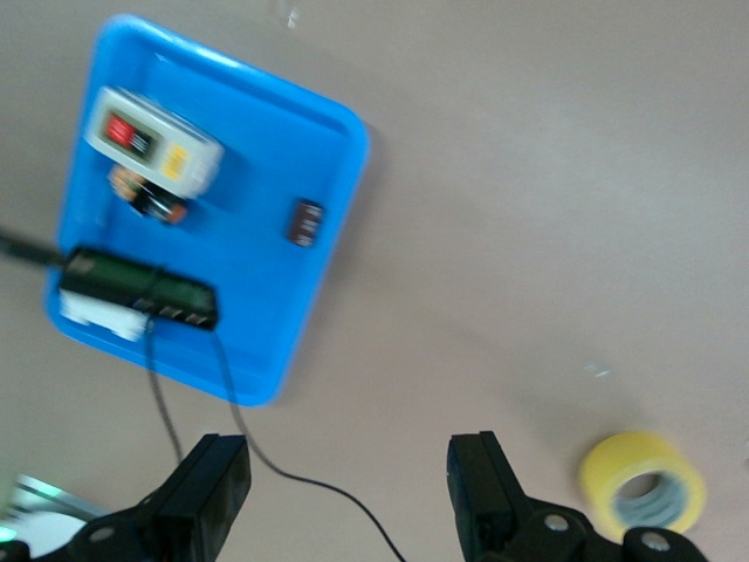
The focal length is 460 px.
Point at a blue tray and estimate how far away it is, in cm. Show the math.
Position in the image: (295, 145)
Edges: (72, 166), (327, 264)
Size in pixels = √((327 - 72)² + (264 - 166)²) = 273 px
Real size ≈ 26.4 cm
Depth = focal length · real size / size in pixels = 460 · 26.4 / 273 = 44.5 cm
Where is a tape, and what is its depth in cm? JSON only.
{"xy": [672, 504], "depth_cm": 49.8}
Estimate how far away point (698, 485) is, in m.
0.47
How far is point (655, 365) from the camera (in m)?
0.48
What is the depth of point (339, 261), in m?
0.48
